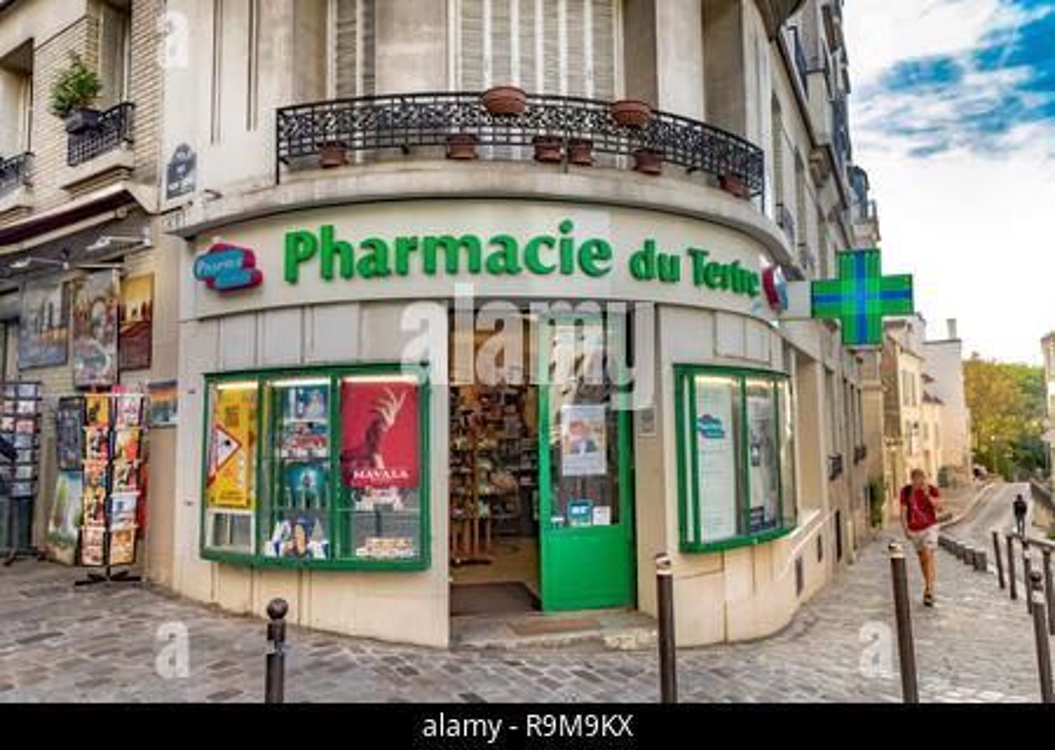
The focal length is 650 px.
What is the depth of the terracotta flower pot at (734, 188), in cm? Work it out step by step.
Edges: (718, 177), (750, 195)
Physical size: about 40.4 cm
Apparent size = sqrt((750 - 718)^2 + (195 - 177)^2) = 37 px
Distance = focal length * physical size / apparent size = 650 * 40.4 / 37 = 709.7 cm
